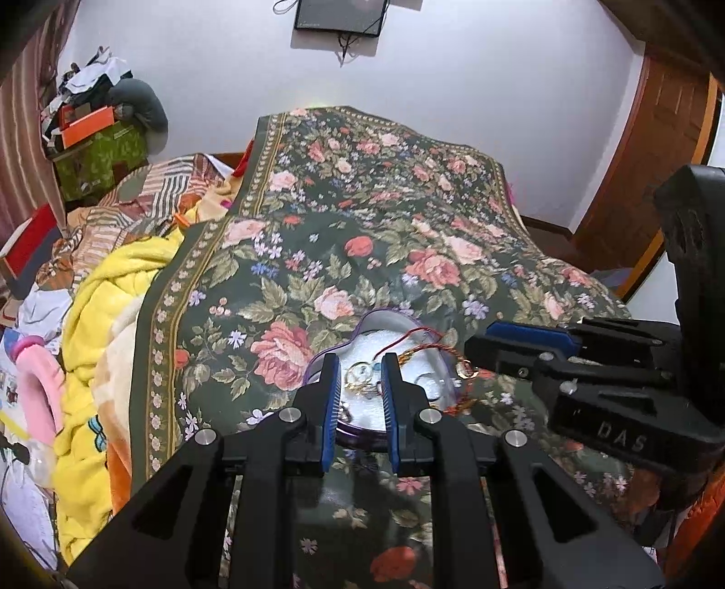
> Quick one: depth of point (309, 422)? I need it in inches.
3.1in.
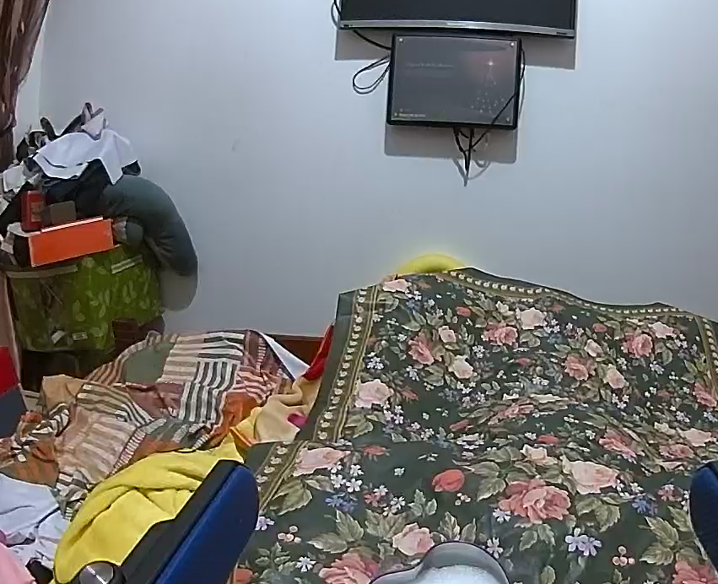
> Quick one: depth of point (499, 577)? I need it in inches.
11.8in.
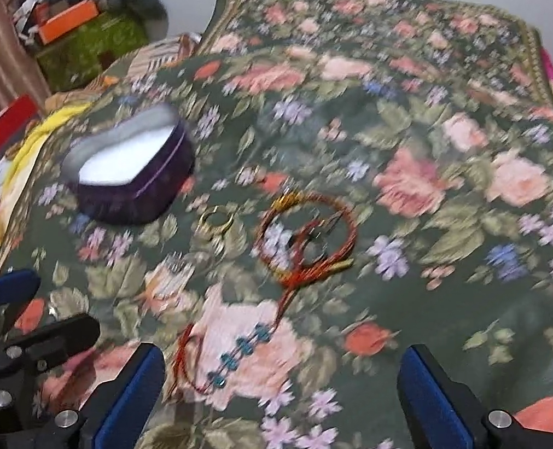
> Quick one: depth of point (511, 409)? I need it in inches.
3.1in.
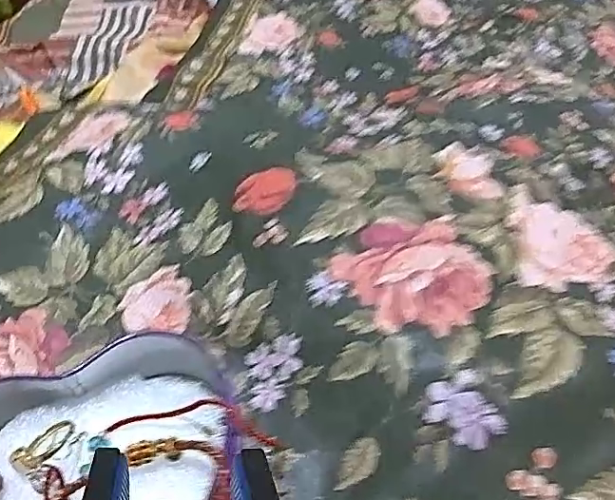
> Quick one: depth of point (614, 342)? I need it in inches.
7.9in.
